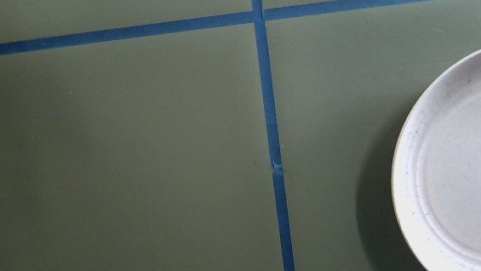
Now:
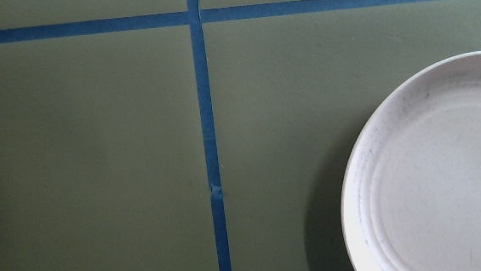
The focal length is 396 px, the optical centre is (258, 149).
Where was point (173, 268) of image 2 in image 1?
[240, 237]
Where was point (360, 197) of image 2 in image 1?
[407, 173]
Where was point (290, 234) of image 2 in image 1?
[343, 207]
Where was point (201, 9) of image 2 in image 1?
[264, 9]
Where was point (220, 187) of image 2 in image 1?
[280, 165]
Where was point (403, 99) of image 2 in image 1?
[447, 84]
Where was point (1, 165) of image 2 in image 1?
[95, 147]
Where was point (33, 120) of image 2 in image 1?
[122, 108]
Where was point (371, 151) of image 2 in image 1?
[417, 131]
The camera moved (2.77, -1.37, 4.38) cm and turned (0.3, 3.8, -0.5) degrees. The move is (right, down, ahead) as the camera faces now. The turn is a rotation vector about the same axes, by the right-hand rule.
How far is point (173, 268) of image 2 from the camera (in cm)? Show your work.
Match in image 1: (240, 237)
Lens distortion: small
Without the rotation = (240, 237) rotated by (-0.3, -3.8, 0.5) degrees = (213, 239)
Shift in x = 213 − 173 = 40 px
Pixels from centre = 213 − 258 = -45 px
Depth = (focal length × move right − pixels from centre × move ahead) ÷ shift = (396 × 2.77 − (-45) × 4.38) ÷ 40 = (1096.92 − (-197.1)) ÷ 40 = 1294.02 ÷ 40 = 32.4 cm
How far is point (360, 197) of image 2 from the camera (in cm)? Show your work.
Match in image 1: (407, 173)
Lens distortion: small
Without the rotation = (407, 173) rotated by (-0.3, -3.8, 0.5) degrees = (378, 176)
Shift in y = 176 − 197 = -21 px
Pixels from centre = 176 − 149 = 27 px
Depth = (focal length × move down − pixels from centre × move ahead) ÷ shift = (396 × (-1.37) − 27 × 4.38) ÷ (-21) = (-542.52 − 118.26) ÷ (-21) = -660.78 ÷ (-21) = 31.5 cm
